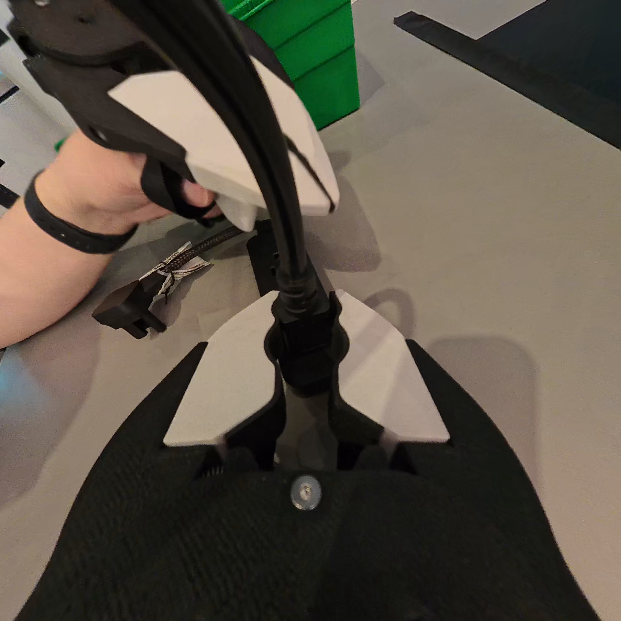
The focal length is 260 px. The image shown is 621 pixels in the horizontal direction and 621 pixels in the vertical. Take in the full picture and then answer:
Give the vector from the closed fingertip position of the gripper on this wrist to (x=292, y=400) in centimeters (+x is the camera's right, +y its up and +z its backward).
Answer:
(-1.0, -6.1, -1.2)

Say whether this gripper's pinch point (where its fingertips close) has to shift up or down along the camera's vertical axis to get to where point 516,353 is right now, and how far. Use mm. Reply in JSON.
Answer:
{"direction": "down", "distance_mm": 27}

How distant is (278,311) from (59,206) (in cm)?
18.2

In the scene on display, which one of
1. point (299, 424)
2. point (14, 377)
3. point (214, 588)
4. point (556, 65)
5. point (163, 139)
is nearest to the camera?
point (214, 588)

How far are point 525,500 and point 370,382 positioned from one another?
40mm

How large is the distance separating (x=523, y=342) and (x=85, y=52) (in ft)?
0.734

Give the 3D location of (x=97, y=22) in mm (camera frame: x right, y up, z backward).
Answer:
(-85, 115, -104)

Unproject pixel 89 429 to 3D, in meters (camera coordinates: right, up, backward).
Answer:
(-0.174, -0.094, -0.205)

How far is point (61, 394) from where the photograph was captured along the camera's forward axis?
23.7 cm

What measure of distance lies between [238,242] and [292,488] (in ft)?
0.736

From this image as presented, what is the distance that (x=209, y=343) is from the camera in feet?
0.310

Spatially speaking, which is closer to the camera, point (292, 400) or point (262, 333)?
point (262, 333)

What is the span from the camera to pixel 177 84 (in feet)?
0.346

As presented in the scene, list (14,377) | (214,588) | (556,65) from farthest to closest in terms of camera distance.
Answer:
(14,377) > (556,65) > (214,588)

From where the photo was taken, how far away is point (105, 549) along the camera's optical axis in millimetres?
43

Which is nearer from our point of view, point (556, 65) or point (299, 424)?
point (299, 424)

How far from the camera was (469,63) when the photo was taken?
0.774 feet

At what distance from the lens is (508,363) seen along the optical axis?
127mm

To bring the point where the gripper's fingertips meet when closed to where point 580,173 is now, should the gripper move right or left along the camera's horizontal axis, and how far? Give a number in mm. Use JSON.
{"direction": "right", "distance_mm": 161}

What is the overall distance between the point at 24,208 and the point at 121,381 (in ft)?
0.497

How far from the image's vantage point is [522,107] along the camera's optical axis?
0.192 m

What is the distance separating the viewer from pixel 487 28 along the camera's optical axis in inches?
9.81

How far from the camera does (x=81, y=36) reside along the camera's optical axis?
10.1 centimetres

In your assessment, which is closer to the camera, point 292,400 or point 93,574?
point 93,574

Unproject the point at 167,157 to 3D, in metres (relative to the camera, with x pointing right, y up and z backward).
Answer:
(-0.055, 0.058, -0.100)

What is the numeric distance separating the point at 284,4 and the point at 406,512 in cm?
29.5

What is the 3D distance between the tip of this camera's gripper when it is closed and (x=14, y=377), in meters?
0.350
